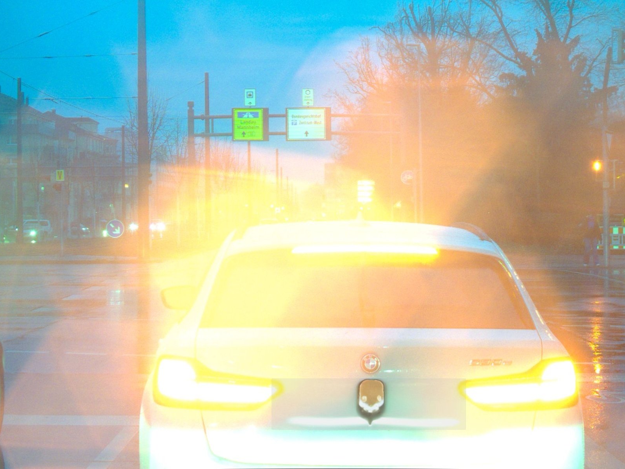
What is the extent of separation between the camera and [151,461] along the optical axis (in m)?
4.85

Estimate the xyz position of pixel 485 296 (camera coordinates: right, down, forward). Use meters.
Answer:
(0.63, 0.22, 4.86)

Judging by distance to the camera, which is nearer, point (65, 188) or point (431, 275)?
point (431, 275)

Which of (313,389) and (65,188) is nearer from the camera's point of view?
(313,389)

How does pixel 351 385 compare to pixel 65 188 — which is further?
pixel 65 188

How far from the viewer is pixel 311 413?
15.9ft

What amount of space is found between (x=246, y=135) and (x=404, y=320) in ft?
212

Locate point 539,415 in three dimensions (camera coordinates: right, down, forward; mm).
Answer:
(830, 656, 4878)

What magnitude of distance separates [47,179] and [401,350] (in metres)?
45.0

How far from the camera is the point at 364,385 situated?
192 inches

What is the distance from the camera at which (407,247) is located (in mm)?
5135

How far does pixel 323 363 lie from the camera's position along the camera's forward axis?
4863 mm

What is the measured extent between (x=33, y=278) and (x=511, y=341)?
40720mm

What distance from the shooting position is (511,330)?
4.90 m

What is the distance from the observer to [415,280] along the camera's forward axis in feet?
16.0

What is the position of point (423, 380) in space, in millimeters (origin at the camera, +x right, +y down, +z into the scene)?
(401, 527, 4840)

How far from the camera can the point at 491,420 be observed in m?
4.90

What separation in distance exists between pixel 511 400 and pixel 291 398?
801mm

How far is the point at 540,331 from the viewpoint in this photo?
495 centimetres

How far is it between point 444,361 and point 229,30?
64952 millimetres

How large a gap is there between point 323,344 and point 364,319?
0.17 metres
